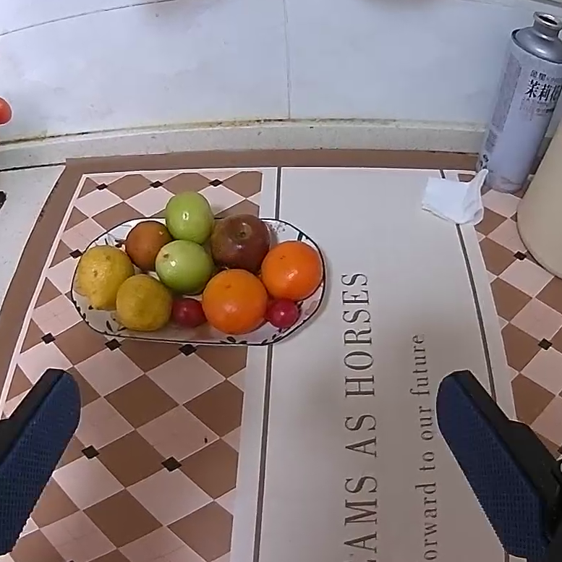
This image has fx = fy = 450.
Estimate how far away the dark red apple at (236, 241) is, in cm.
45.0
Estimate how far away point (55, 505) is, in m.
0.342
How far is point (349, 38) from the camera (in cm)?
48.3
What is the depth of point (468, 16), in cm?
43.6
